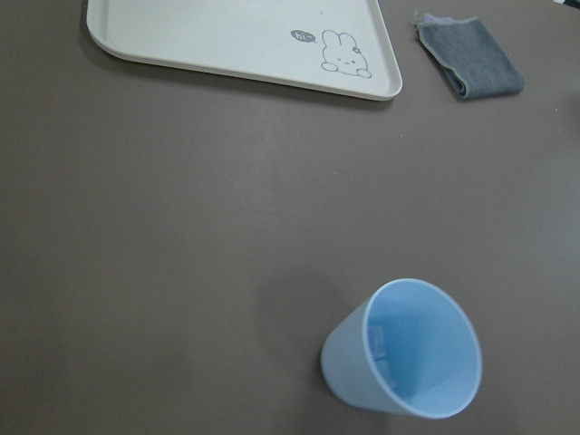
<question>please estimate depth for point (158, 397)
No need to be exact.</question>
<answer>25 centimetres</answer>
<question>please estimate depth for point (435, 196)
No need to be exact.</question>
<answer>34 centimetres</answer>
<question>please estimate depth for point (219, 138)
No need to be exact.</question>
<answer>32 centimetres</answer>
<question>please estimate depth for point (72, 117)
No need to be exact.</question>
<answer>30 centimetres</answer>
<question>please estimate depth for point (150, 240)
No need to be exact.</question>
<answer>28 centimetres</answer>
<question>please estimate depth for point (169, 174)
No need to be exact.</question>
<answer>30 centimetres</answer>
